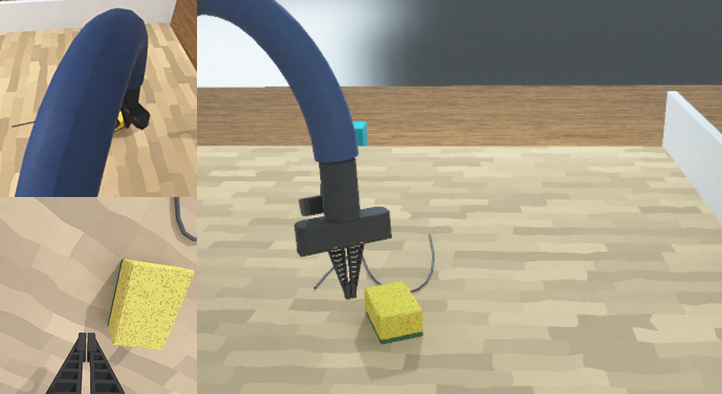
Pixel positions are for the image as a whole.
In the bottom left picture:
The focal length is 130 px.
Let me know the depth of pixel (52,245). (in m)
0.140 m.
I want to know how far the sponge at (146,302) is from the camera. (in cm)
12.7 cm.
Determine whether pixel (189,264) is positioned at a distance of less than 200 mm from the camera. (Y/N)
Y.
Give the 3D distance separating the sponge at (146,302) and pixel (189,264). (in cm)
7.9 cm.
